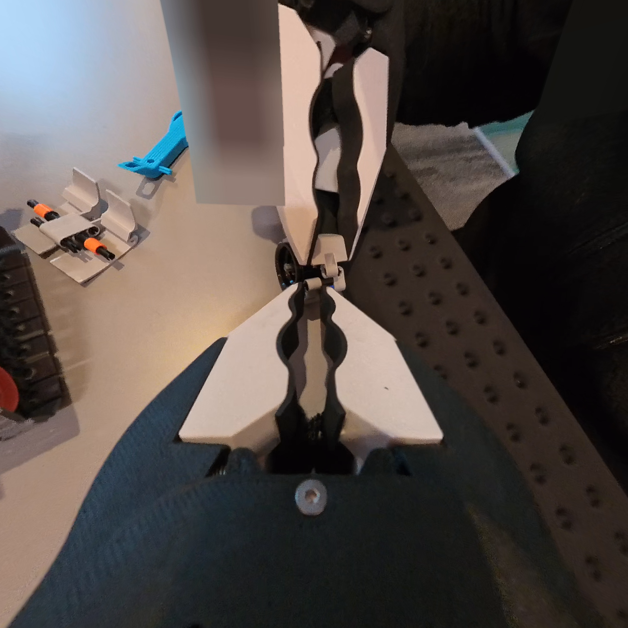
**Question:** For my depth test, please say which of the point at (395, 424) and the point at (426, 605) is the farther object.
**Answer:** The point at (395, 424).

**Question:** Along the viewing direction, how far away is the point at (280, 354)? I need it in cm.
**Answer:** 8.7 cm.

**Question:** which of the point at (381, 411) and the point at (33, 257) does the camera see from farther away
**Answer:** The point at (33, 257).

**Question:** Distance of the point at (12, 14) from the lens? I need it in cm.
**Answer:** 23.7 cm.

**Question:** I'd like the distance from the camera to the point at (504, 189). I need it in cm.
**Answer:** 22.8 cm.

